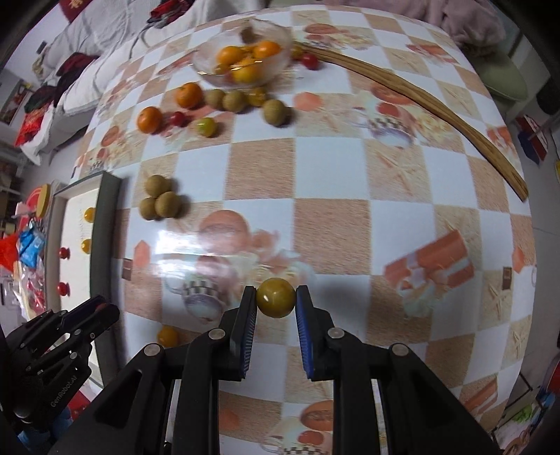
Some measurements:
**Question:** As seen in the photo, which lies farther from the camera: the round yellow-green cherry tomato @ (275, 298) or the surface at (380, 83)? Format: JSON
**Answer:** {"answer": "surface at (380, 83)"}

**Question:** As seen in the photo, which lies farther from the camera: the surface at (258, 380) or the surface at (242, 361)? Format: JSON
**Answer:** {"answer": "surface at (258, 380)"}

**Question:** The surface at (322, 416) is how far from the camera in centimeters? Format: JSON
**Answer:** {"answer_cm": 15.2}

**Question:** what is distance of the surface at (293, 393) to the camera
I need it in centimeters. Format: JSON
**Answer:** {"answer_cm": 16.2}

**Question:** How far does the surface at (314, 209) lie from the point of view of this shot in centimeters? Format: JSON
**Answer:** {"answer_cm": 18.2}

**Question:** Estimate the camera's range to the surface at (232, 72). I need it in centimeters. Format: JSON
**Answer:** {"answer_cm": 17.0}

